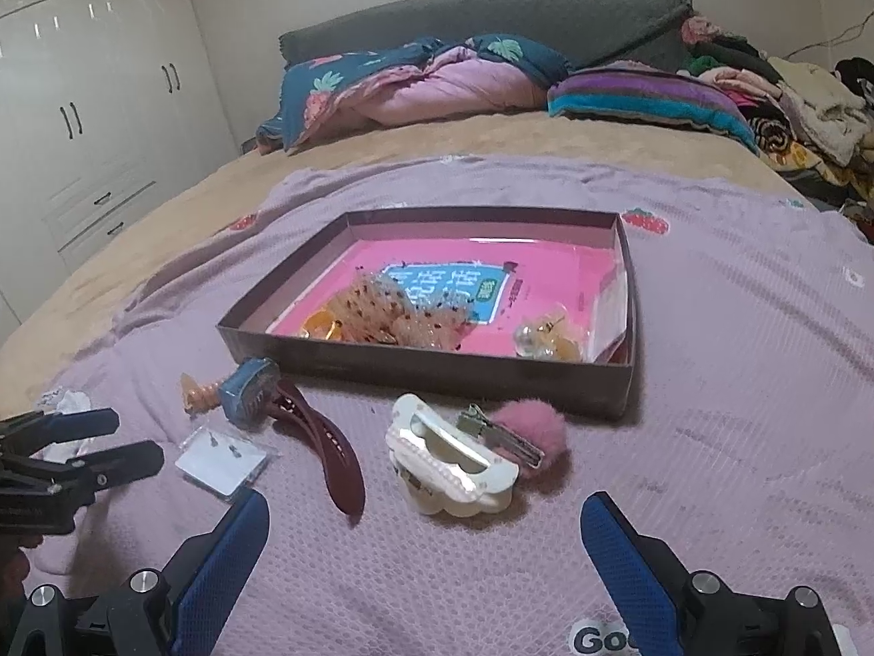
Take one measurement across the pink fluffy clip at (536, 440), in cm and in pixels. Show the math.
Physical size ≈ 3.8 cm
Edges: (503, 406), (557, 461)
Apparent size = √((557 − 503)² + (461 − 406)²) = 77 px
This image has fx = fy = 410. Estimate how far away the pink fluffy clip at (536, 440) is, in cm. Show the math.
Depth = focal length × physical size ÷ apparent size = 410 × 3.8 ÷ 77 = 20.2 cm
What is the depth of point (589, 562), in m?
0.162
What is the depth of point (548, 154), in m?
0.646
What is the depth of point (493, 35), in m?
0.963
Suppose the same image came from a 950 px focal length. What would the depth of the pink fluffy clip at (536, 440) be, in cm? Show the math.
Depth = focal length × physical size ÷ apparent size = 950 × 3.8 ÷ 77 = 46.9 cm
